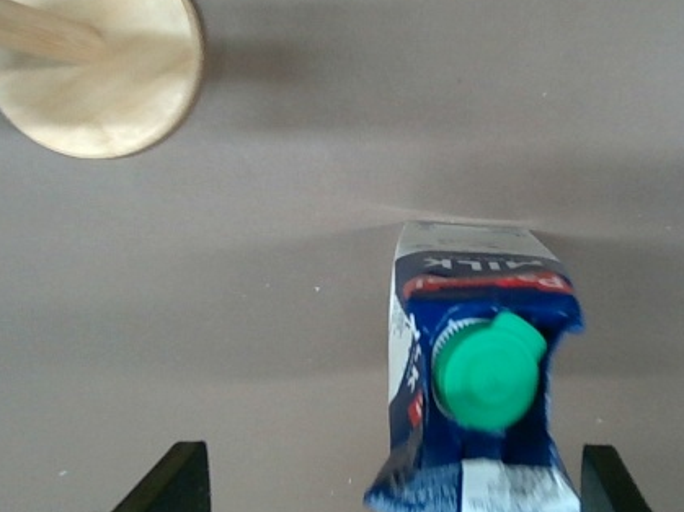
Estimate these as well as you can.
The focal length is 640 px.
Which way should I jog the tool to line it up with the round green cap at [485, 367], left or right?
right
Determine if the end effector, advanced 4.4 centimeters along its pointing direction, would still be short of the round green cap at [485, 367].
no
